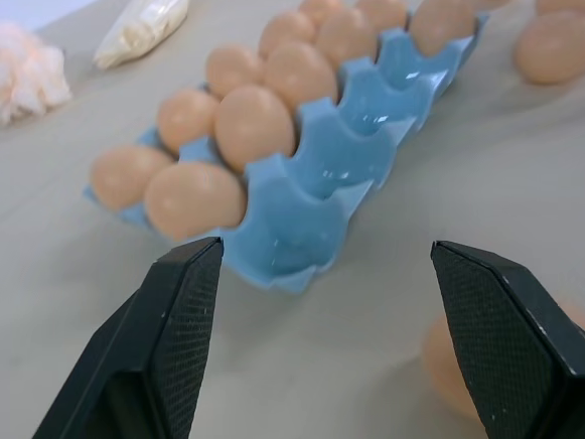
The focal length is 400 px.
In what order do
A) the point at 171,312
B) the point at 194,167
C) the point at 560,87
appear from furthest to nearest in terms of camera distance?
the point at 560,87
the point at 194,167
the point at 171,312

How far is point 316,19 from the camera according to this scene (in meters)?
0.266

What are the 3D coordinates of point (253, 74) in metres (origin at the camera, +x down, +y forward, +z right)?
(-0.088, 0.243, -0.024)

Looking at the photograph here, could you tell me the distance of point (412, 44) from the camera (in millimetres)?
247

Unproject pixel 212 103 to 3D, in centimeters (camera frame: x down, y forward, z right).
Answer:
(-6.5, 22.3, -4.4)

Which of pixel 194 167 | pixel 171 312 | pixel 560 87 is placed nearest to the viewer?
pixel 171 312

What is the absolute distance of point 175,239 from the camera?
17.7cm

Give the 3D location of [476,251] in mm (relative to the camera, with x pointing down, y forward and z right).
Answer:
(7, 89, 42)

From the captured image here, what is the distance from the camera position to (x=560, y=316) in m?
0.064

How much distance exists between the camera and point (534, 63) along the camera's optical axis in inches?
8.81

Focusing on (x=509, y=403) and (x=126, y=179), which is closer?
(x=509, y=403)

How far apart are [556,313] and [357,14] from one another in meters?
0.225

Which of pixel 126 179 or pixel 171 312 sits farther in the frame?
pixel 126 179

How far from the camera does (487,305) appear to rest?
74mm

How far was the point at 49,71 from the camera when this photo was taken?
1.331 ft

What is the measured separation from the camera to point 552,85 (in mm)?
235

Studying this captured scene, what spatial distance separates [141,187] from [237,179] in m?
0.051

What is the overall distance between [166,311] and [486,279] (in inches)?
2.31

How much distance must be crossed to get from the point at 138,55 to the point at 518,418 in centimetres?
48.5

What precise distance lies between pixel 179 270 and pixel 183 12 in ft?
1.560

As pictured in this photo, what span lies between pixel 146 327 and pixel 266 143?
14.4cm

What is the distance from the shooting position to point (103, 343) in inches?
2.47

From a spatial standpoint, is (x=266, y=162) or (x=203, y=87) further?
(x=203, y=87)
